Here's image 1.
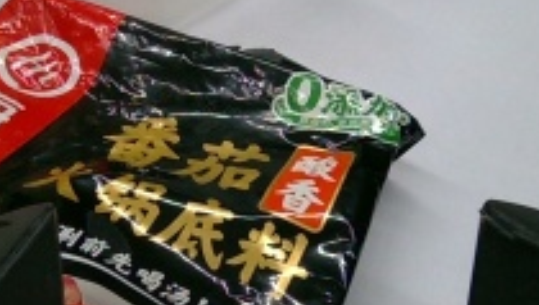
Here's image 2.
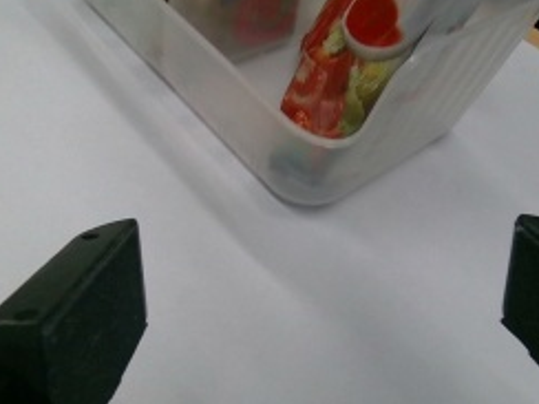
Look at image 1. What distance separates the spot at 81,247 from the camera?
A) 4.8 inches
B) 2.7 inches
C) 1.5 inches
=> A)
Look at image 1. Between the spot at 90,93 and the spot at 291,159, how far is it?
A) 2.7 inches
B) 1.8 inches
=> A)
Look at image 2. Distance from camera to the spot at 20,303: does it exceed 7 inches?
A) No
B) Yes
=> A)
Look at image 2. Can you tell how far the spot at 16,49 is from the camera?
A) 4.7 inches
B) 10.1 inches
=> B)
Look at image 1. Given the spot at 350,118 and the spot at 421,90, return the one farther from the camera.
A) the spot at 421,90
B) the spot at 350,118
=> A)
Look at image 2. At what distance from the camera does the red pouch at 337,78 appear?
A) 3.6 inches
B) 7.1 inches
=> B)
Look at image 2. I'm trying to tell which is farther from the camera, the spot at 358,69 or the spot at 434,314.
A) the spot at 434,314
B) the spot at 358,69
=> A)
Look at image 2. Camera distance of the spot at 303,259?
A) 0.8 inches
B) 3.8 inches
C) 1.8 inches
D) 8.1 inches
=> D)
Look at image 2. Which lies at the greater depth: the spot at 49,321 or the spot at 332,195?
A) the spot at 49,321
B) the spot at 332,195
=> B)
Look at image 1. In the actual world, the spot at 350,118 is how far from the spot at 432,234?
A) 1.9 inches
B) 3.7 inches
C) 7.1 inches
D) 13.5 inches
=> A)
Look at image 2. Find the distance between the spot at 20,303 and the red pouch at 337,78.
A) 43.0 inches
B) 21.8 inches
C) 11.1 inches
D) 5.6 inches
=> D)
